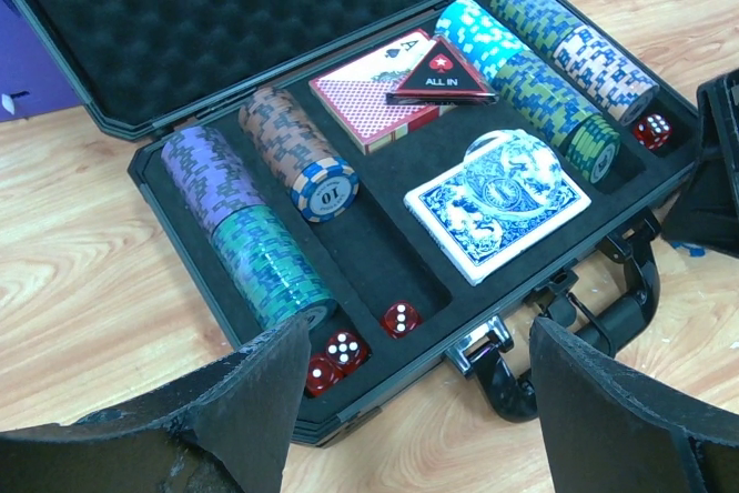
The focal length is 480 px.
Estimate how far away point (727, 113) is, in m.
0.239
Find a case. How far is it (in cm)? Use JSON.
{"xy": [164, 63], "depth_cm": 30.1}
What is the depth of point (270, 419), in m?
0.108
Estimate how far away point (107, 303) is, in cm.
30.1
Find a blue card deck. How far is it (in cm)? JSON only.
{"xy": [502, 200], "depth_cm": 27.2}
